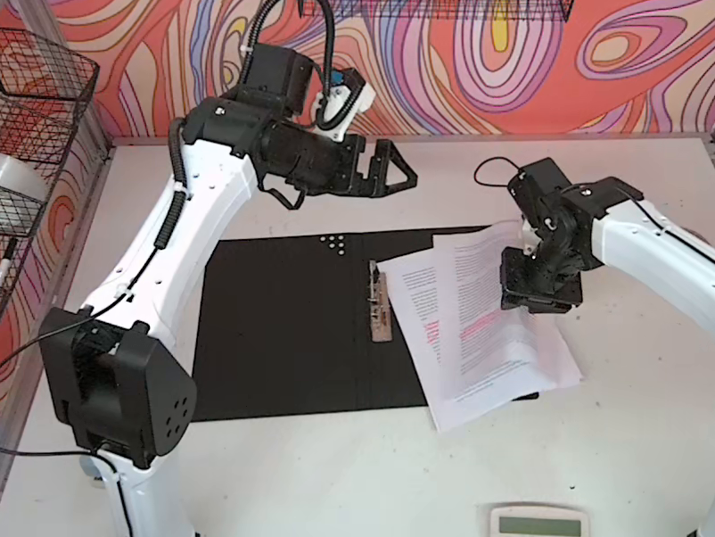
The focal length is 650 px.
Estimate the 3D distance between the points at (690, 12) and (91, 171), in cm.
110.7
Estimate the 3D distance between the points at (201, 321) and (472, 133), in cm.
61.9
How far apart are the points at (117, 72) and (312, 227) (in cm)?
44.7
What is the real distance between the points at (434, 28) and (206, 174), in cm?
66.2
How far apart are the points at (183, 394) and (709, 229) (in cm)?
92.4
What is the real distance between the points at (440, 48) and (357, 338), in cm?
51.8
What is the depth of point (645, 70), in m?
1.178
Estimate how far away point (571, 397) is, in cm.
91.0
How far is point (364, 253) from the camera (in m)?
1.070
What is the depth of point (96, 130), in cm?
122.3
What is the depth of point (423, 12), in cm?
109.6
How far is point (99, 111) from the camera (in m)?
1.217
